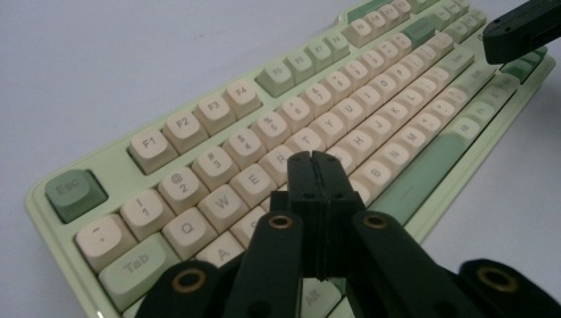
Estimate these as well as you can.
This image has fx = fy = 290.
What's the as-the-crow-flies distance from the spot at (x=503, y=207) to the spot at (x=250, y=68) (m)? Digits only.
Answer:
0.204
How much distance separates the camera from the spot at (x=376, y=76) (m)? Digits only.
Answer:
0.198
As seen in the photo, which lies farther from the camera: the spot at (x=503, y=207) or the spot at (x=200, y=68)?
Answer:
spot at (x=200, y=68)
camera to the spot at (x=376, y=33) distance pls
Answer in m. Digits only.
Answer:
0.222
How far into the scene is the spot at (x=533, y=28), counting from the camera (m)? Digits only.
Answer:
0.166
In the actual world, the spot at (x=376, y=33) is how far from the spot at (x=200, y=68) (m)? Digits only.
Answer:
0.141
